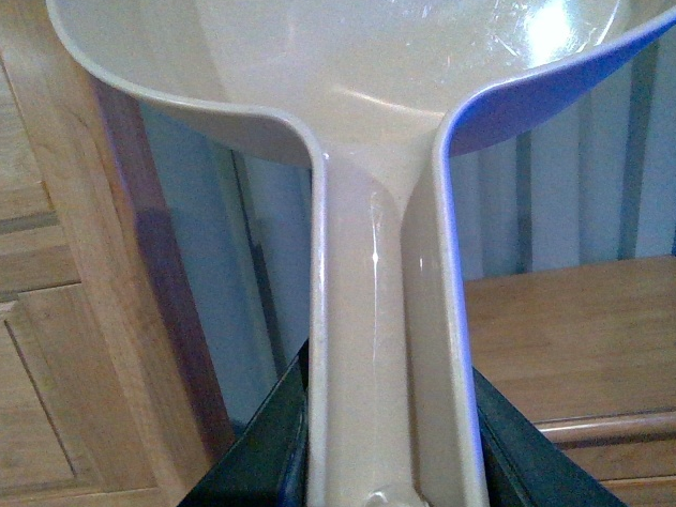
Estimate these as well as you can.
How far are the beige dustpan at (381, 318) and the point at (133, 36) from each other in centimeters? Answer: About 15.6 centimetres
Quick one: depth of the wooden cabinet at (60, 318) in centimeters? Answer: About 34.3 centimetres
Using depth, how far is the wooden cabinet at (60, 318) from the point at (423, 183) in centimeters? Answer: About 35.8 centimetres
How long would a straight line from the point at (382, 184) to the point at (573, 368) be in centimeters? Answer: About 53.2 centimetres
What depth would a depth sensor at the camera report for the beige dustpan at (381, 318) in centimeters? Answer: About 9.1 centimetres
